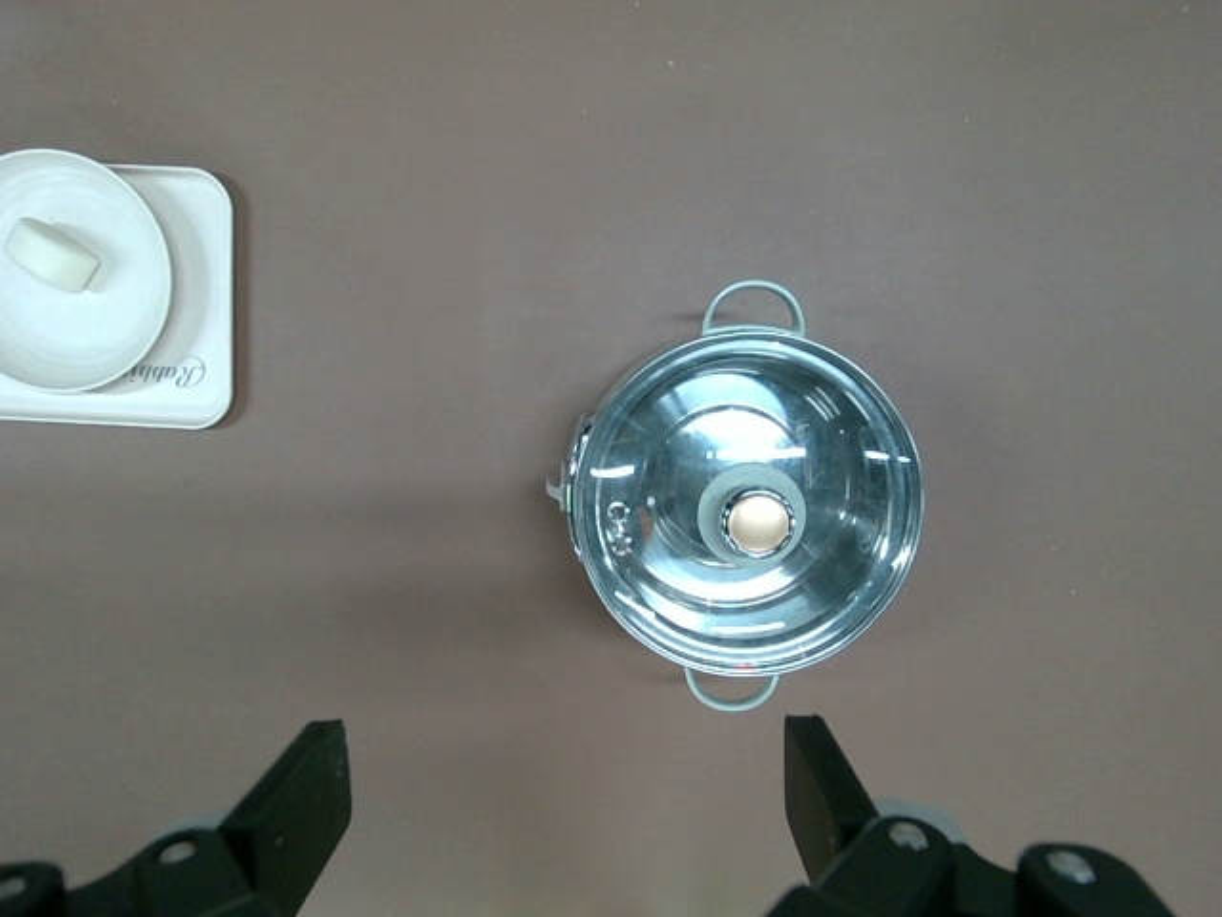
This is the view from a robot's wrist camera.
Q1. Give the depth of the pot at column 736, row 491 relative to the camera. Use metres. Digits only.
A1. 0.47

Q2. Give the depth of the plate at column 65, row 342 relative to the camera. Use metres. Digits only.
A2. 0.64

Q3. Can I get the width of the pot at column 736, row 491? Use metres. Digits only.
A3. 0.24

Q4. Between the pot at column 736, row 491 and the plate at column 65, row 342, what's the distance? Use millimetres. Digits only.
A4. 592

